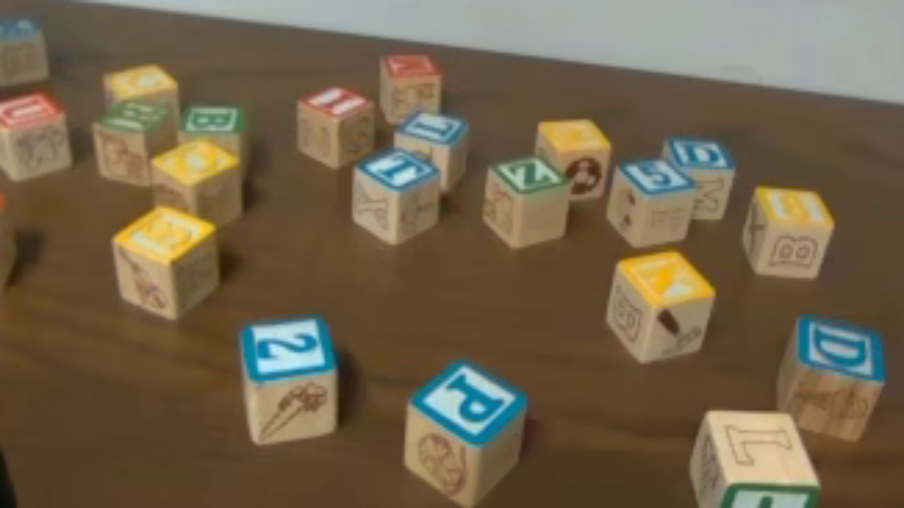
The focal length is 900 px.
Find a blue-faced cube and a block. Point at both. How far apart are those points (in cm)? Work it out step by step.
Blue-faced cube: at (833, 365), depth ≈ 32.6 cm
Block: at (470, 409), depth ≈ 29.3 cm
Gap in the image plane ≈ 13.3 cm
Depth gap = 32.6 − 29.3 = 3.3 cm
Distance = √(gap in the image plane² + depth gap²) = √(13.3² + 3.3²) = 13.7 cm
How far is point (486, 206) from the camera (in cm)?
43.5
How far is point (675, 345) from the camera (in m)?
0.364
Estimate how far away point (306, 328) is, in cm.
31.9
